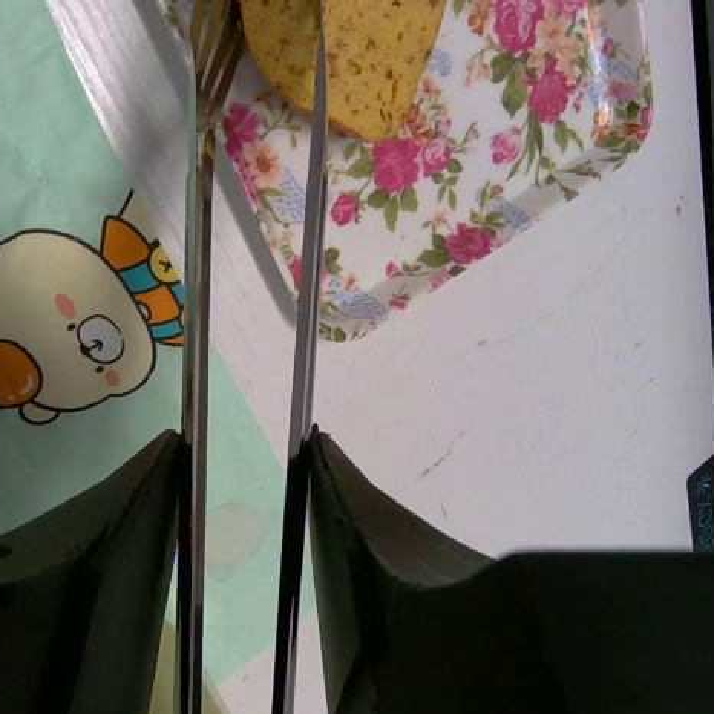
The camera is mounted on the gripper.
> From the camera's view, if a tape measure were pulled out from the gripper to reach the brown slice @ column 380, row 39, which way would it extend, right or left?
right
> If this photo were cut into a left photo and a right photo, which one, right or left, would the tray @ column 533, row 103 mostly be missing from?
left
